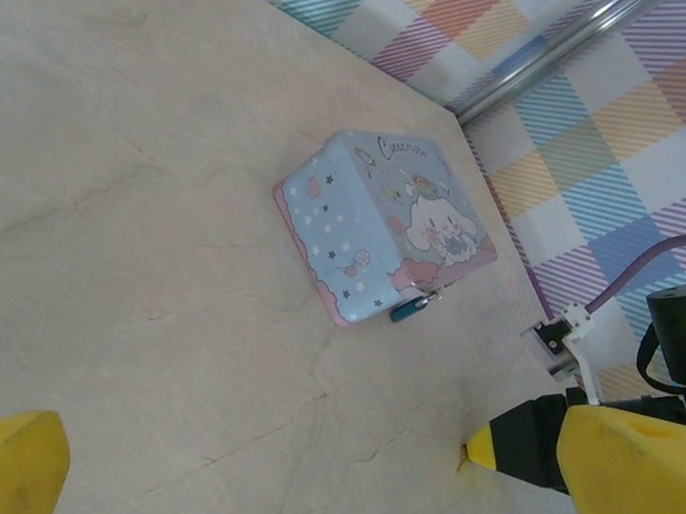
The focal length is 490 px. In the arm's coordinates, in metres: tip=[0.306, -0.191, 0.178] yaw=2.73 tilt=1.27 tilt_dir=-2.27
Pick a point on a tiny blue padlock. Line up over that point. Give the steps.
Tiny blue padlock: at (409, 311)
Where the gripper would land: below the picture
Gap right in the picture ≈ 0.240 m
Gap up in the picture ≈ 0.195 m
Picture right, in the arm's axes = (cos(yaw), sin(yaw)) = (cos(2.73), sin(2.73)) = (-0.916, 0.400)
Picture up, in the arm's axes = (-sin(yaw), cos(yaw)) = (-0.400, -0.916)
Move = gap right × picture right + gap up × picture up = 0.240 × (-0.916, 0.400) + 0.195 × (-0.400, -0.916) = (-0.298, -0.083) m
Goal = tip + move = (0.306, -0.191) + (-0.298, -0.083) = (0.008, -0.274) m
Length of the move = √((-0.298)² + (-0.083)²) = 0.309 m
Lined up to begin with (within 0.02 m)? 0.309 ≥ 0.02, so no
